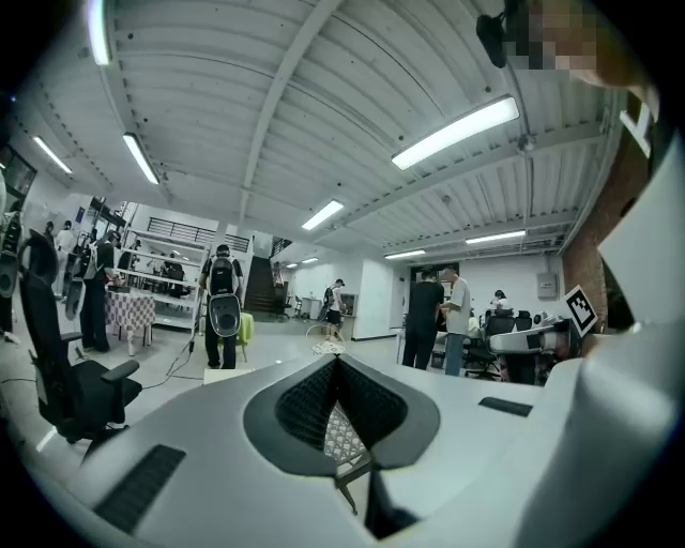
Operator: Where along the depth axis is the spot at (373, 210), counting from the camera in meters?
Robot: 2.70 m from the camera.
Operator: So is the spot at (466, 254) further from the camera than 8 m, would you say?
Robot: no
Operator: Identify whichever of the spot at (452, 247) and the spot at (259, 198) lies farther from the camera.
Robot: I'd go with the spot at (452, 247).
